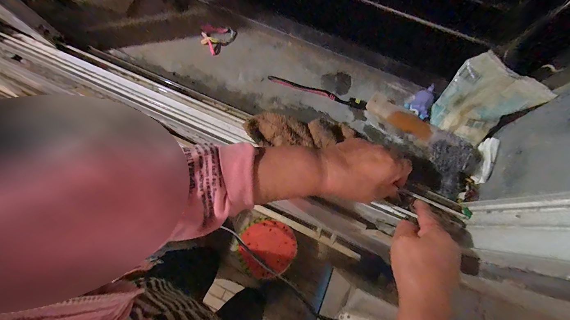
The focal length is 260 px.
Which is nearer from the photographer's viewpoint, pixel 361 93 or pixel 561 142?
pixel 561 142

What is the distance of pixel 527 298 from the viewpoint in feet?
1.931

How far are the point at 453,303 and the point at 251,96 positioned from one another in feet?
2.599

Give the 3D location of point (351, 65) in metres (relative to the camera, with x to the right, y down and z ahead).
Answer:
(0.126, -0.180, 0.487)

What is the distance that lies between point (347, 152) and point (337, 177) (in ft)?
0.134

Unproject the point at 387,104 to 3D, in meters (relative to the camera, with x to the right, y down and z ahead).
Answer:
(0.185, -0.100, 0.463)

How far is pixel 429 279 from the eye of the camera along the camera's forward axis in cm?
28.3

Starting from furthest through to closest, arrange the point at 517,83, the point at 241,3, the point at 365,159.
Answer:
the point at 241,3, the point at 517,83, the point at 365,159

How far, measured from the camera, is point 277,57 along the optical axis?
19.29 inches

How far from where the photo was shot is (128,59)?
0.481m

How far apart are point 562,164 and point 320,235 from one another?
2.622ft

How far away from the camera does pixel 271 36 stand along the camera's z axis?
1.619ft

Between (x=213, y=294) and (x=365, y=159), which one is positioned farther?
(x=213, y=294)

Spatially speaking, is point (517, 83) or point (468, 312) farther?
point (468, 312)

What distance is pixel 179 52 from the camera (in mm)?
484

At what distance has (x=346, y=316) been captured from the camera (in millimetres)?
507

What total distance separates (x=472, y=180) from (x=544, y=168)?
110mm

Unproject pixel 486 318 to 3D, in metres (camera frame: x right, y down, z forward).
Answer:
(0.507, 0.400, 0.644)

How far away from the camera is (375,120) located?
459 mm

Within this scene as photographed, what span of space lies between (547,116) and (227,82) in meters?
0.490

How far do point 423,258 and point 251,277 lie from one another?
36.21 inches

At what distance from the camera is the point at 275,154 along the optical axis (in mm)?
309

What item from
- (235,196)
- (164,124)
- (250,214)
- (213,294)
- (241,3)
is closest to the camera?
(235,196)
